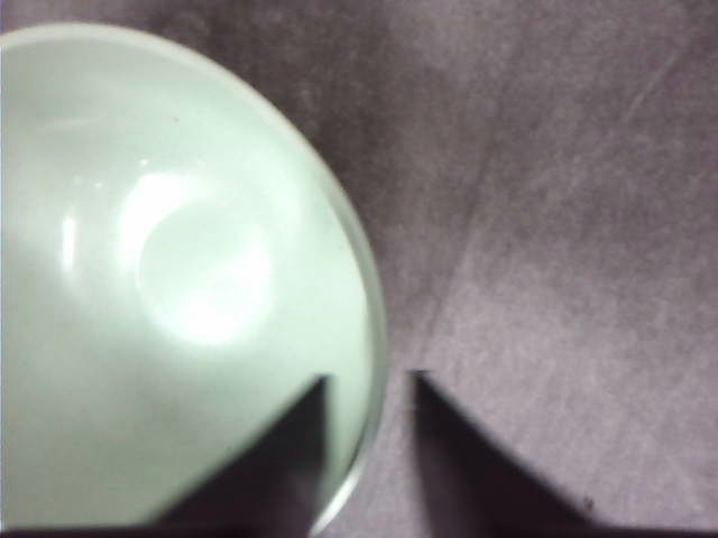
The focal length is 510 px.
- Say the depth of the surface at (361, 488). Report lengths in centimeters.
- That's 18 centimeters.
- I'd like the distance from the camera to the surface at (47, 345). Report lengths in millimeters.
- Depth: 163 millimeters.
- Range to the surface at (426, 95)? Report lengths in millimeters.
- It's 146 millimeters away.
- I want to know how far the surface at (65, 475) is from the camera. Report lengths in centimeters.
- Roughly 15 centimeters from the viewpoint.
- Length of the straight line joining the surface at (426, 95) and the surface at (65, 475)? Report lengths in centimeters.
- I get 15 centimeters.
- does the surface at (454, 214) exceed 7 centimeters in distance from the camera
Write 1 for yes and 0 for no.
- 1
